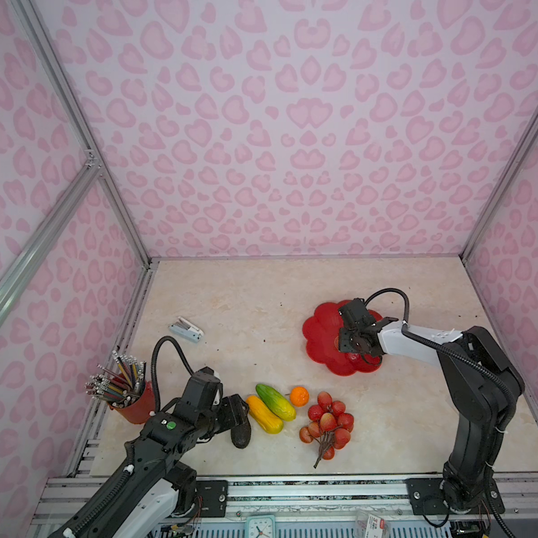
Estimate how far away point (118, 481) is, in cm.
49.5
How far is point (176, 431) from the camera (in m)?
0.580
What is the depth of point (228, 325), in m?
1.053
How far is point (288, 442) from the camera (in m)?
0.831
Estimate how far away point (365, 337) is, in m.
0.730
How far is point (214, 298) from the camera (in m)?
1.121
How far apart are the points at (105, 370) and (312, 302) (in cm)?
61.5
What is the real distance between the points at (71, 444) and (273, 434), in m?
0.526
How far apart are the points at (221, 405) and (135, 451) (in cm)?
22.7
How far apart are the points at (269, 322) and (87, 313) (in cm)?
52.0
